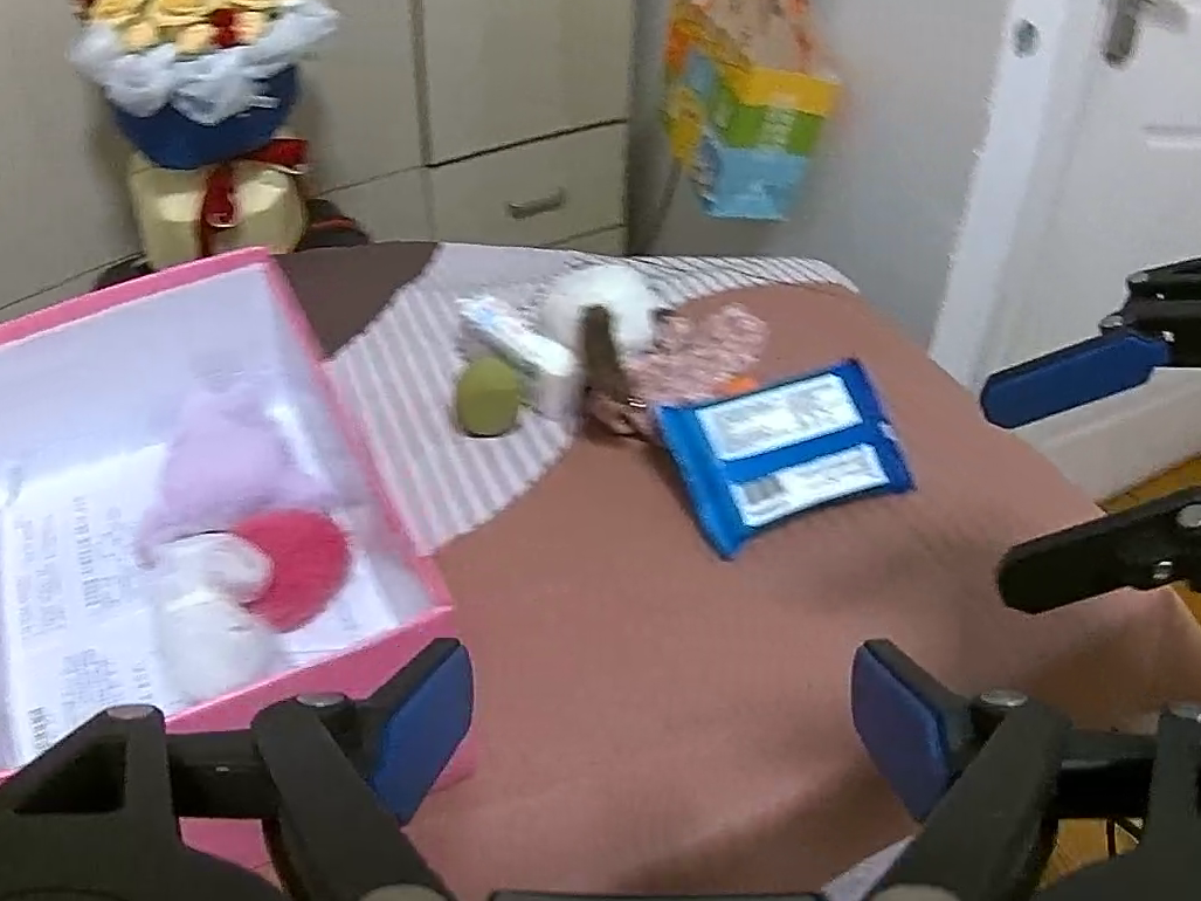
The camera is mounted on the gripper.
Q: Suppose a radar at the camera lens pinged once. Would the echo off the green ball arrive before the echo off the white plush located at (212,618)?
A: no
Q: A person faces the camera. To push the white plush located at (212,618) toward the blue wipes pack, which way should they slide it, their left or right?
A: left
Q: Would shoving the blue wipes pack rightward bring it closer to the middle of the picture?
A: no
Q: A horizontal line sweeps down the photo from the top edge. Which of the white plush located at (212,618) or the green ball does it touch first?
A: the green ball
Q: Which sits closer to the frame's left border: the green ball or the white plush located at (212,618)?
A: the white plush
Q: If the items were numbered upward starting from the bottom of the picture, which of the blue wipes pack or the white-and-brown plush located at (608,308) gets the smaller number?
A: the blue wipes pack
